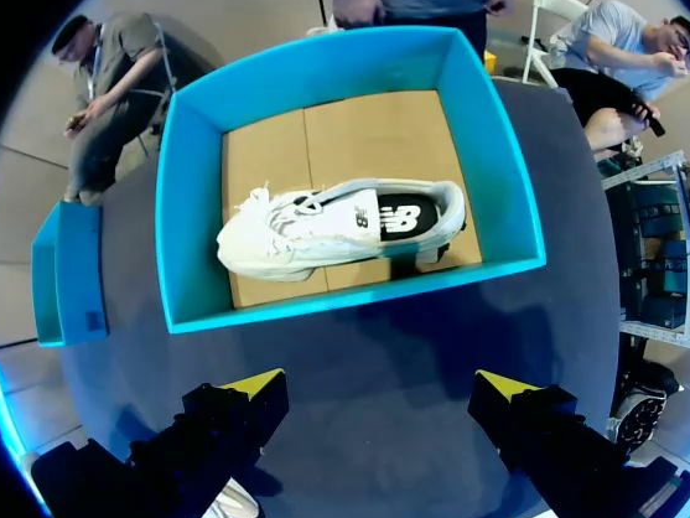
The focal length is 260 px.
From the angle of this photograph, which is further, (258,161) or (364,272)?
(258,161)

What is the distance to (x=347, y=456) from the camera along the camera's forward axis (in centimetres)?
32.5

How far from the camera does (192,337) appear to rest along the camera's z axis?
365mm

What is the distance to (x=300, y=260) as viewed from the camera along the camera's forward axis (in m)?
0.268

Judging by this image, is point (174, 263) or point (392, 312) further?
point (392, 312)

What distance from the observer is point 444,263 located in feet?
1.066

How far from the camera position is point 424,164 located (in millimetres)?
335

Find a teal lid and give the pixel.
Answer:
(72, 274)

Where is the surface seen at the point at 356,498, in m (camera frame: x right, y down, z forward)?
(0.001, 0.422, 0.317)

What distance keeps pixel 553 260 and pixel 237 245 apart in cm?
44.3

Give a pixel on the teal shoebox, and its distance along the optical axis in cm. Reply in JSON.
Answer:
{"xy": [201, 310], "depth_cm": 27.7}

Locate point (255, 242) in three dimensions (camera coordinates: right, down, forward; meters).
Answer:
(-0.099, -0.019, 0.277)

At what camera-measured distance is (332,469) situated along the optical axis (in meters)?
0.326

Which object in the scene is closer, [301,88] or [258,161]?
[301,88]

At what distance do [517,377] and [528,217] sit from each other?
262 millimetres

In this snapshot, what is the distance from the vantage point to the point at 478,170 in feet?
0.912

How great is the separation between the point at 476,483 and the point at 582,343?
322mm

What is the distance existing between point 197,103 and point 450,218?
0.360 meters

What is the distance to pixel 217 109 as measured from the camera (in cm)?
30.6
